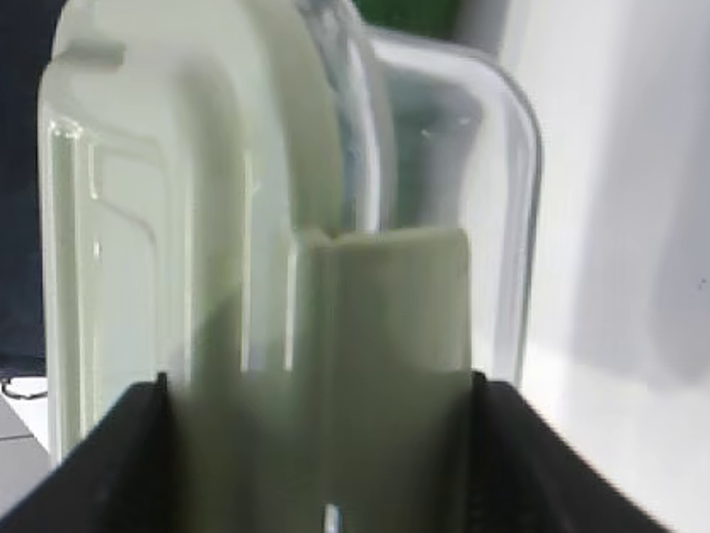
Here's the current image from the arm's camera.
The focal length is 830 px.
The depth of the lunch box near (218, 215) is 9 centimeters.
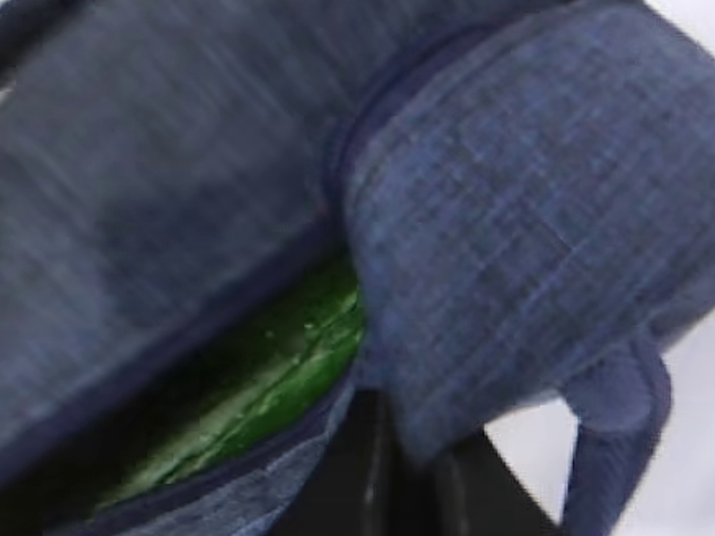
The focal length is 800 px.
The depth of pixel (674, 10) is 36 centimeters.
